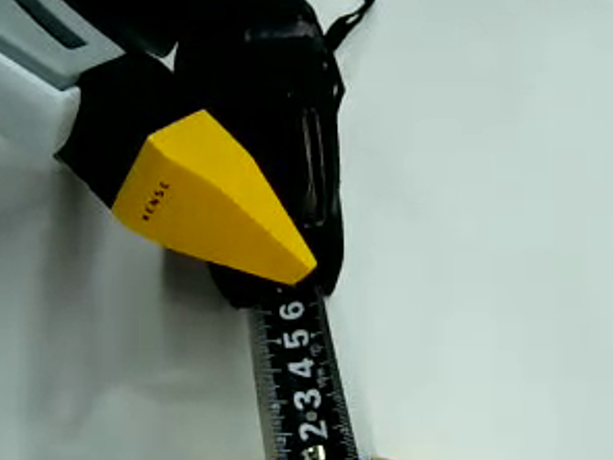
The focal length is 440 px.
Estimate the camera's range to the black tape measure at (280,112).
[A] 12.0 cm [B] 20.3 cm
A
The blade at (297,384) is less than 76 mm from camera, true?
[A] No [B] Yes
A
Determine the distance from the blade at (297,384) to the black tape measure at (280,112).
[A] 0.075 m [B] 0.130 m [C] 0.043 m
A
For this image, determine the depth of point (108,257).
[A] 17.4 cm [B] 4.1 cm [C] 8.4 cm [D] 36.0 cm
A
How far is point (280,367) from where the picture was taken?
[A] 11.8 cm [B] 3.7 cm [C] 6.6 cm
A
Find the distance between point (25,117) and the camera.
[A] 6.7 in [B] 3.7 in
B
